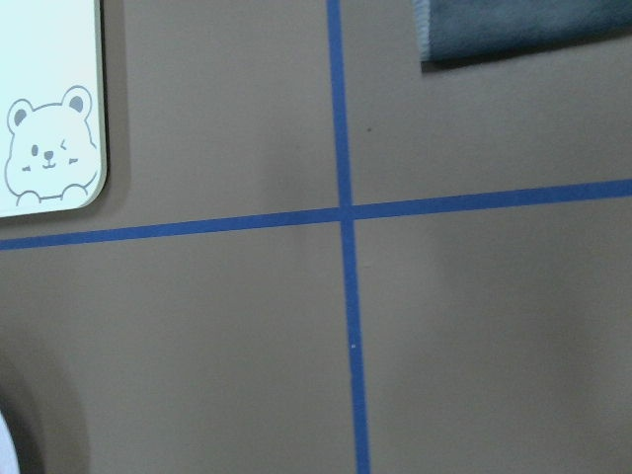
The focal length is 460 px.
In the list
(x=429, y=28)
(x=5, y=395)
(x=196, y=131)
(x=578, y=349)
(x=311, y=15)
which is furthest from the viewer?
(x=5, y=395)

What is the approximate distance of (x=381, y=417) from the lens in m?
0.310

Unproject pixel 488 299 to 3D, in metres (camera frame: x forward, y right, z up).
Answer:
(0.289, 0.108, -0.041)

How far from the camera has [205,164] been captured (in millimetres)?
361

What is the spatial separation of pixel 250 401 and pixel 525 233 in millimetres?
228

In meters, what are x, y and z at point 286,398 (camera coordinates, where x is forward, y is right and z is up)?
(0.334, -0.022, -0.119)

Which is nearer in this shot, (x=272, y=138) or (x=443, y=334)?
(x=443, y=334)

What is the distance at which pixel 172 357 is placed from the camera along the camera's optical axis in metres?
0.368

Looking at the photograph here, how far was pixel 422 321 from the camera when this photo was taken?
0.302 m

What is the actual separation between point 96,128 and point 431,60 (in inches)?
11.13

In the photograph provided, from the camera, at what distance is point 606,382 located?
26.5cm

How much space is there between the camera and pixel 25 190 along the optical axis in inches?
16.64

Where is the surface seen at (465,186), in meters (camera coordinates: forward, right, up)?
(0.295, 0.096, 0.032)

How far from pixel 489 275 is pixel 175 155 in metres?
0.255

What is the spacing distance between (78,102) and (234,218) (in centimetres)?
18.8

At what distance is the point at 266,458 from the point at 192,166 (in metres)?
0.231

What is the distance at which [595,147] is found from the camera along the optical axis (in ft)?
0.885

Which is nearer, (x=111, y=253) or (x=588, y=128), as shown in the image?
(x=588, y=128)

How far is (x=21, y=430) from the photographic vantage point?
42.4cm

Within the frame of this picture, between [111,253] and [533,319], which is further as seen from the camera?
[111,253]

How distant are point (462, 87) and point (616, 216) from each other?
12.1 cm

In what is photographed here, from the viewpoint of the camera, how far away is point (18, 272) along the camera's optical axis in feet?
1.407

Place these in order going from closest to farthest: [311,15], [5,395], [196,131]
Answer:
[311,15] → [196,131] → [5,395]
